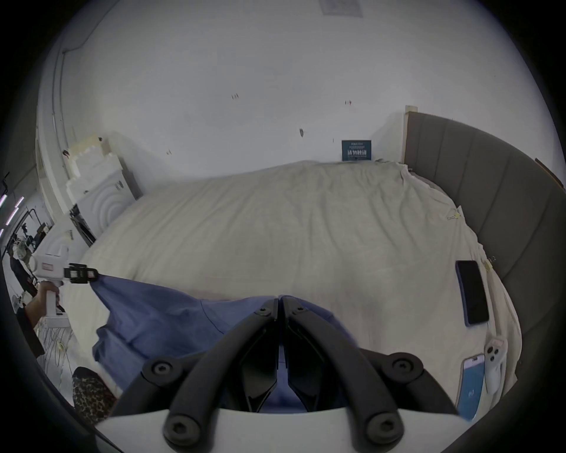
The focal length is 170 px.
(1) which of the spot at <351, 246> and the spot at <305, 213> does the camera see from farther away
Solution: The spot at <305, 213>
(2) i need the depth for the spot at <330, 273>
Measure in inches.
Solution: 13.1 inches
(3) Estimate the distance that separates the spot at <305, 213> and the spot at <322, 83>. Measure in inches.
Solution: 28.4 inches
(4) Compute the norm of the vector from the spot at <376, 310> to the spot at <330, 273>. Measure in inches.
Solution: 4.8 inches
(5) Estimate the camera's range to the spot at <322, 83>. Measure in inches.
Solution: 25.3 inches
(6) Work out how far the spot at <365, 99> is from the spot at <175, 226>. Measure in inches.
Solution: 43.5 inches
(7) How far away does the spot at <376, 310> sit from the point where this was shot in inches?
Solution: 9.9 inches
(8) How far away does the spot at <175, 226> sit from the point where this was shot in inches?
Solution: 23.3 inches
